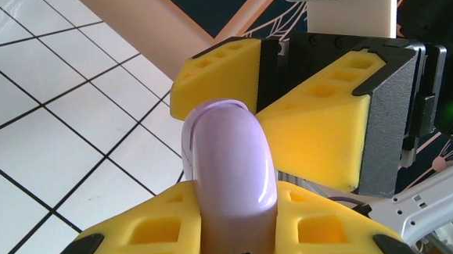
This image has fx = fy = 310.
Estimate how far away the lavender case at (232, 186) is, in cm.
7.7
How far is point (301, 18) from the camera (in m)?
0.663
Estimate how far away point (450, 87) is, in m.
0.218
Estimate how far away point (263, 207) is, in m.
0.071
